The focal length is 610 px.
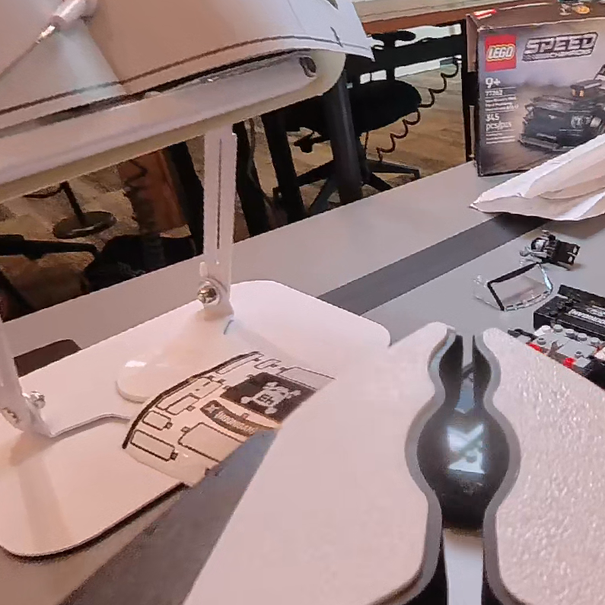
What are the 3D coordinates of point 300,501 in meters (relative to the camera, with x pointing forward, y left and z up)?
(0.082, 0.000, -0.027)

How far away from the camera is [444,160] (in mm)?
3025

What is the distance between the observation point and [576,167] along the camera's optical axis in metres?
0.49

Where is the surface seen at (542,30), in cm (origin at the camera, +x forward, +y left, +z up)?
(57.0, -22.6, 25.4)

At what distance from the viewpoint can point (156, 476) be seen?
32.1 cm

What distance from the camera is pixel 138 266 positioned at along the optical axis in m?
2.25

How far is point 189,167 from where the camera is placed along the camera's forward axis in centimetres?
205.9

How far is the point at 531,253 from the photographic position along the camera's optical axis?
45.7 centimetres

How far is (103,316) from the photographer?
0.51 metres

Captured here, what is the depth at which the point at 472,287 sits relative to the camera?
1.443 ft

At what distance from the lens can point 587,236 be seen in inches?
18.83

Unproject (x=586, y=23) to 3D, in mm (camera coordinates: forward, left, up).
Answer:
(562, -267, 263)

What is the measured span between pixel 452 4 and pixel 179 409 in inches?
83.26
